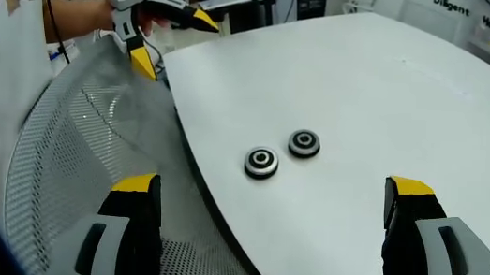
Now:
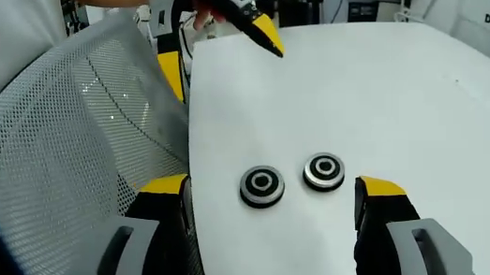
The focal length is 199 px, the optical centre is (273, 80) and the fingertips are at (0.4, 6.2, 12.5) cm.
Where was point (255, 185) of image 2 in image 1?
[257, 161]
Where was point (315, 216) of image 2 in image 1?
[306, 178]
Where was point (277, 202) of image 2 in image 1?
[275, 171]
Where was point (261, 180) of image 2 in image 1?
[261, 156]
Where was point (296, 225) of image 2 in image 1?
[294, 187]
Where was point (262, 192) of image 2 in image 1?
[263, 165]
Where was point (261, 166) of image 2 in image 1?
[258, 147]
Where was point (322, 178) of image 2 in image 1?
[304, 147]
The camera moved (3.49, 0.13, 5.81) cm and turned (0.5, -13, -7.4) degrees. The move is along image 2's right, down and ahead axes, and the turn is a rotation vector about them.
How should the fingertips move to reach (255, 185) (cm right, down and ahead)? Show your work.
Match in image 1: (257, 161)
Lens distortion: large, but it has little effect on this depth
Without the rotation = (257, 161) rotated by (-0.5, 13, 7.4) degrees = (292, 163)
Disparity in x = 292 − 255 = 37 px
Pixels from centre = 292 − 273 = 19 px
Depth = (focal length × move right − pixels from centre × move ahead) ÷ disparity = (199 × 3.49 − 19 × 5.81) ÷ 37 = (694.51 − 110.39) ÷ 37 = 584.12 ÷ 37 = 15.8 cm
Right of the camera ≈ -1.6 cm
Down from the camera ≈ 9.3 cm
From the fingertips = (right, down, depth) − fingertips = (-1.6, 9.3, 15.8) − (0.4, 6.2, 12.5) = (-2.0, 3.1, 3.3) cm
Between the fingers? no
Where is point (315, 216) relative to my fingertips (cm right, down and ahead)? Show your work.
Match in image 1: (306, 178)
Lens distortion: too large to triangulate
Depth ≈ 15.0 cm
Right of the camera ≈ 3.9 cm
Down from the camera ≈ 12.7 cm
From the fingertips = (right, down, depth) − fingertips = (3.9, 12.7, 15.0) − (0.4, 6.2, 12.5) = (3.5, 6.5, 2.5) cm
Between the fingers? no
